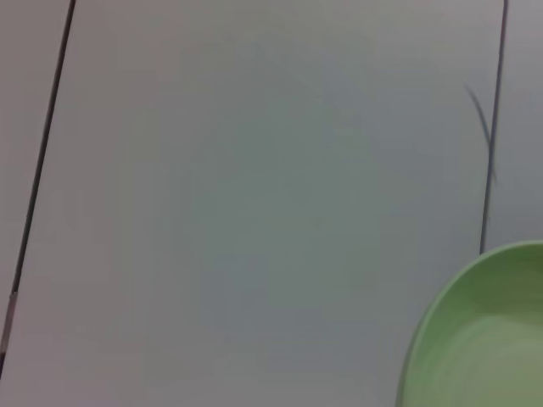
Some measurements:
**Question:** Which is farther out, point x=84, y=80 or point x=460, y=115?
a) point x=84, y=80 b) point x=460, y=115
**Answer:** b) point x=460, y=115

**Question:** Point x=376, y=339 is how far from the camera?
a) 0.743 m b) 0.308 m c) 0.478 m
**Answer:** c) 0.478 m

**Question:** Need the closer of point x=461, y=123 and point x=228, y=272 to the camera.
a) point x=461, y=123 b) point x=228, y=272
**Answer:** b) point x=228, y=272

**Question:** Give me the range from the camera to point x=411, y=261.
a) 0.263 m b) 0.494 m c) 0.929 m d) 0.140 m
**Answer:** b) 0.494 m

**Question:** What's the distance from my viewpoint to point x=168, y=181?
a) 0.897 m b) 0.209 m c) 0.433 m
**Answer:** c) 0.433 m

